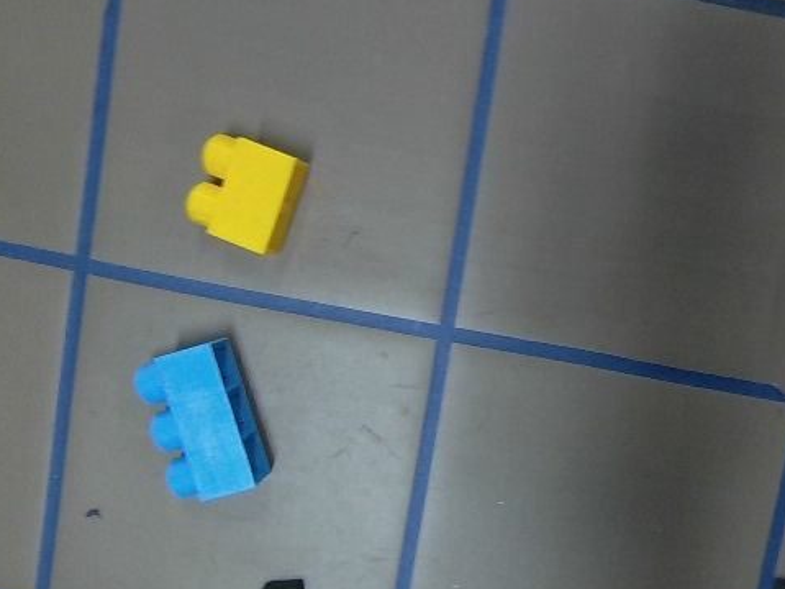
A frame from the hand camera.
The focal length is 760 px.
(1) What width must the gripper clear to close on the blue block at x=205, y=422?
Options: 4.2 cm | 8.8 cm | 6.1 cm
Solution: 6.1 cm
(2) I want to know how far the blue block at x=205, y=422 is from the camera.
Options: 18.0 cm | 28.9 cm | 46.4 cm | 11.2 cm
Solution: 46.4 cm
(3) please estimate depth for the yellow block at x=245, y=212
Options: 90.9 cm | 64.4 cm | 45.6 cm
Solution: 45.6 cm
